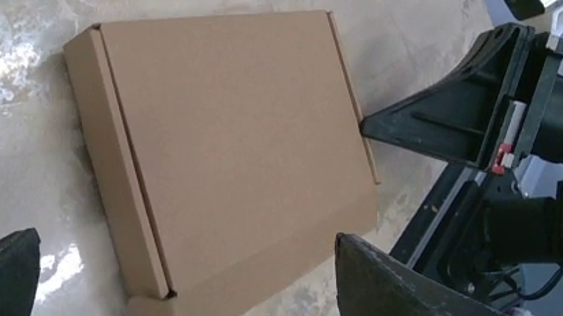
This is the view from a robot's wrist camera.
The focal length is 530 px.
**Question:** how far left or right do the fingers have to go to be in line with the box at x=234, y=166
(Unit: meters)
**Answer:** right 0.020

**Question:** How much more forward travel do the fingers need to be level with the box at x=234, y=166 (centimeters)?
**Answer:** 10.9

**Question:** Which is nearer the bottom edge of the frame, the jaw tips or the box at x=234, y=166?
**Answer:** the jaw tips

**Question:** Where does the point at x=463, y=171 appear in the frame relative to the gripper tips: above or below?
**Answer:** above

